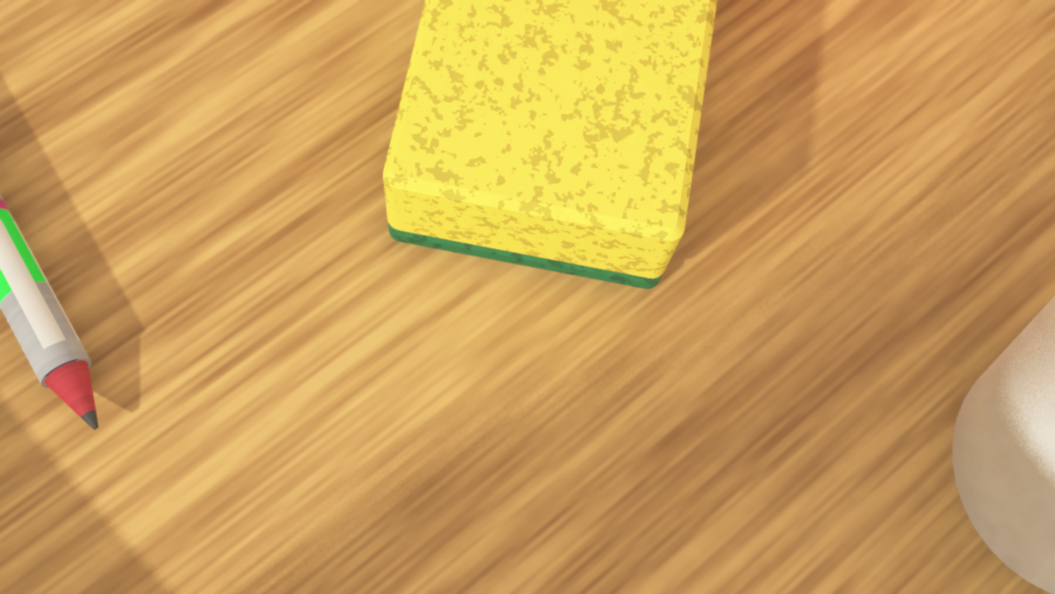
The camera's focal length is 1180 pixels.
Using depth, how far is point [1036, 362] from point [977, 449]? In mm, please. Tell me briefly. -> Roughly 37 millimetres in a straight line.
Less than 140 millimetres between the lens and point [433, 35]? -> nope
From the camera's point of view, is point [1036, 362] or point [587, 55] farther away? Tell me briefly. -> Point [587, 55], by depth.
